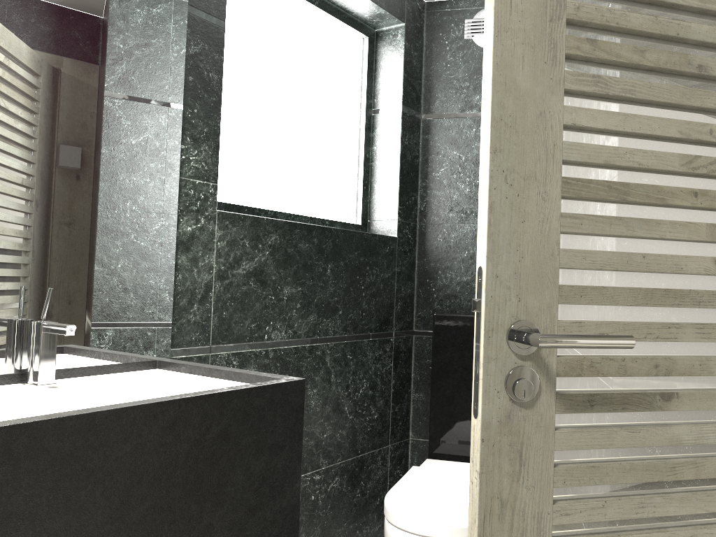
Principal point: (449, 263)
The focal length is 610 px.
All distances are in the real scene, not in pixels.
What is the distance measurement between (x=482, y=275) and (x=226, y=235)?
4.45ft

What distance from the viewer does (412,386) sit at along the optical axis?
3133 mm

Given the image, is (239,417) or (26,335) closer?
(239,417)

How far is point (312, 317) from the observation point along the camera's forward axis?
8.24 feet

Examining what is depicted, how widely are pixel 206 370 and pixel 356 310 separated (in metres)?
1.04

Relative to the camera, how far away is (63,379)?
64.1 inches

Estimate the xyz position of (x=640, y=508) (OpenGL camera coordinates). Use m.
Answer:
(0.35, -0.46, -1.14)

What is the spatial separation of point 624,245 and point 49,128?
1.48 m

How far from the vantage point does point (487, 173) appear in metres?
1.08

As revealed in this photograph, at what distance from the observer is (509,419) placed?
3.52 feet

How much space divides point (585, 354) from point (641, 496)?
0.96ft

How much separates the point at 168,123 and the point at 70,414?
107 centimetres

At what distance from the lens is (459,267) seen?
310cm

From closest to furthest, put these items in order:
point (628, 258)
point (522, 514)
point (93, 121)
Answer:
point (522, 514), point (628, 258), point (93, 121)

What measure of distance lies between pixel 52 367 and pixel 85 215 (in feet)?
1.38

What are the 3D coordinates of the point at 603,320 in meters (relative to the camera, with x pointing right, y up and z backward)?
(0.29, -0.11, -1.15)

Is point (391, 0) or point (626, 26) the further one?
point (391, 0)

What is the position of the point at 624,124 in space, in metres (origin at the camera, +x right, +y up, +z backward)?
(0.33, 0.26, -1.15)

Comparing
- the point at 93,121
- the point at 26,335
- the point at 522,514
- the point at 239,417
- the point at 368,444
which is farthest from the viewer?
the point at 368,444

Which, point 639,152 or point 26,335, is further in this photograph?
point 26,335

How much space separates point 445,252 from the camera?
10.3 feet

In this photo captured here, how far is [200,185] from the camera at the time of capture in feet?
6.71

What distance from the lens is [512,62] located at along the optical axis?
109 centimetres
